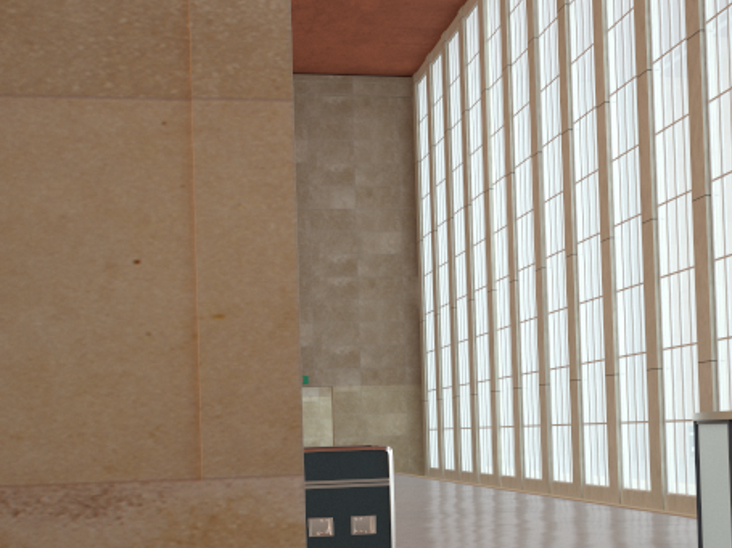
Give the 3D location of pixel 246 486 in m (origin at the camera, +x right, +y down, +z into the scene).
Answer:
(-0.64, 1.15, 7.75)

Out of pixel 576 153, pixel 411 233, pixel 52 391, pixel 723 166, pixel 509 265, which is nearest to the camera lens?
pixel 52 391

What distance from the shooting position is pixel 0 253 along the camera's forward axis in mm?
7740

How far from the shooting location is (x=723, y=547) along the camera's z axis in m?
13.5

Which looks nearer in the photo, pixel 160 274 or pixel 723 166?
pixel 160 274

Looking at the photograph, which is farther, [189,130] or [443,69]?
[443,69]

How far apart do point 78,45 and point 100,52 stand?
12cm

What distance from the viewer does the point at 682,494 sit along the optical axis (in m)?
31.3

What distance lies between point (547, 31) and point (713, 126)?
13.5m

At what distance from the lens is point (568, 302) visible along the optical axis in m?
39.8

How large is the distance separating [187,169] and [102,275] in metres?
0.74

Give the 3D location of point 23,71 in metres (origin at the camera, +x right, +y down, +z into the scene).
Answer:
(-1.80, -1.06, 7.87)

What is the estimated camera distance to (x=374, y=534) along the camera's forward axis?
13945 millimetres

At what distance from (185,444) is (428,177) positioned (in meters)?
53.8

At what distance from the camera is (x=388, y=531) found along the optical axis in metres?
14.0

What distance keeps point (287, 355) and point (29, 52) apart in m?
2.10

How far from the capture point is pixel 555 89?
137 feet

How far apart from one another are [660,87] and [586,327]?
8115mm

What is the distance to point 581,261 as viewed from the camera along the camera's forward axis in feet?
128

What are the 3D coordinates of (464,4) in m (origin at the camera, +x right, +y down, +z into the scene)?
(3.66, -9.92, 53.34)

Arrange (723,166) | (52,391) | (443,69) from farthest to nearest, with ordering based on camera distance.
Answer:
(443,69), (723,166), (52,391)

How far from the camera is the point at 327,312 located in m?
62.4

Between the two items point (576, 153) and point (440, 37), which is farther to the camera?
point (440, 37)
